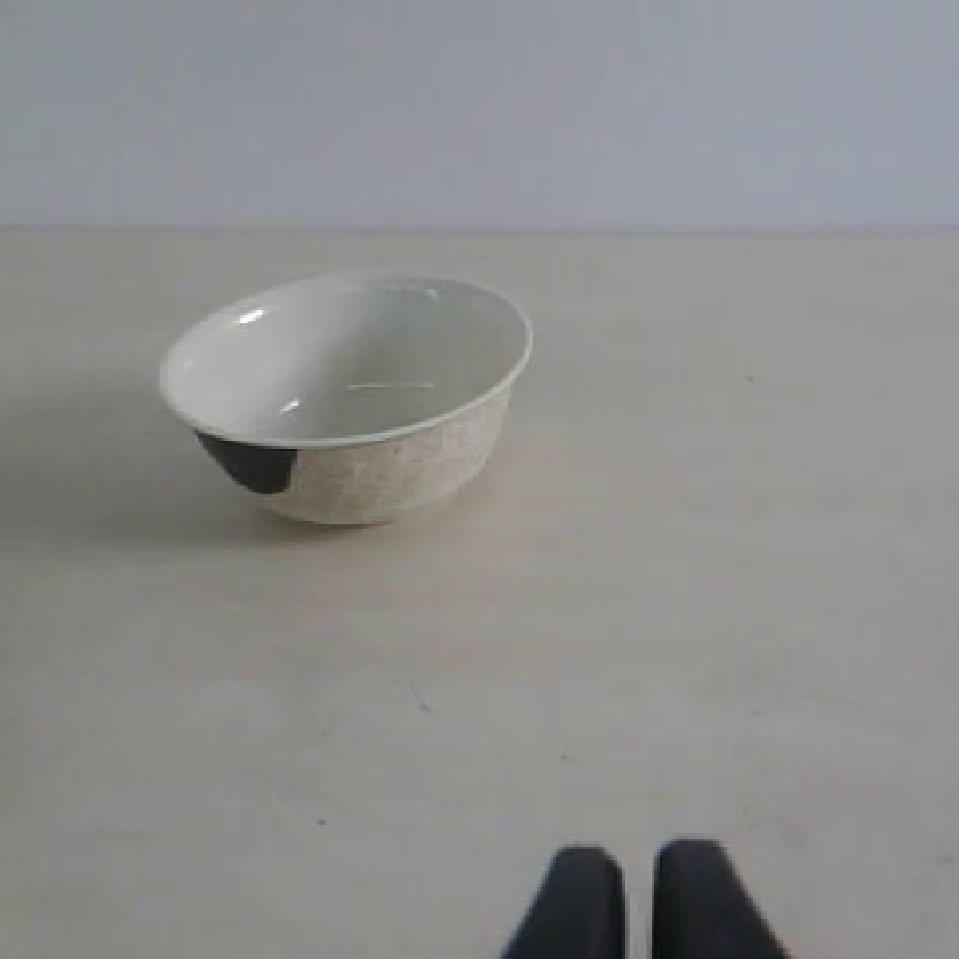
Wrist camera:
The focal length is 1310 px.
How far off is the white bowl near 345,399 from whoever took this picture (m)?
0.503 m
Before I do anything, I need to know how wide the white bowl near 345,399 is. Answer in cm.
11.3 cm
